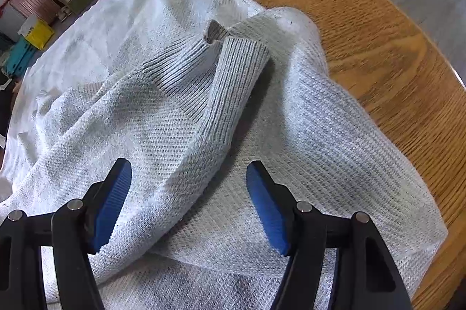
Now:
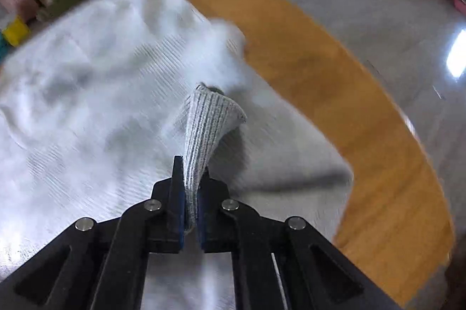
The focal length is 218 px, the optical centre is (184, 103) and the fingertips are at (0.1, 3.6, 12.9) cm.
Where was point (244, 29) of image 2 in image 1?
[309, 12]
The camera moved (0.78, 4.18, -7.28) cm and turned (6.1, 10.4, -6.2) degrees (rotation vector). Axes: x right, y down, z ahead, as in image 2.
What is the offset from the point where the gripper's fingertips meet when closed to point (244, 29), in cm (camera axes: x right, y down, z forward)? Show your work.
Same point in image 1: (309, 12)
Lens distortion: too large to triangulate
Depth ≈ 27.3 cm
Right of the camera ≈ 8.1 cm
Down from the camera ≈ -10.0 cm
From the fingertips = (right, down, depth) − fingertips = (8.1, -10.0, 27.3) − (0.1, 3.6, 12.9) = (8.0, -13.6, 14.4) cm
Would closing now pinch that exact spot? no
